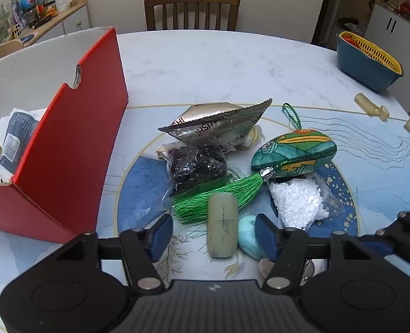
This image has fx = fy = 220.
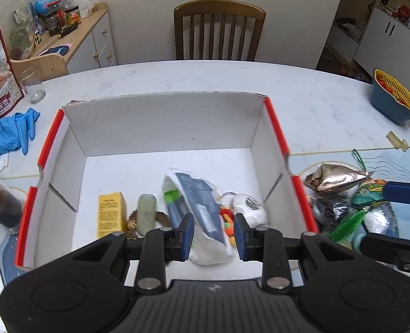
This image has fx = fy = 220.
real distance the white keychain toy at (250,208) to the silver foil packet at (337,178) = 13.6 centimetres
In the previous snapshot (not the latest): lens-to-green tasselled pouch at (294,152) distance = 17.9 centimetres
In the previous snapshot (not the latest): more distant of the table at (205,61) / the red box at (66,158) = the table
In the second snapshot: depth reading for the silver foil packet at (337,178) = 27.1 centimetres
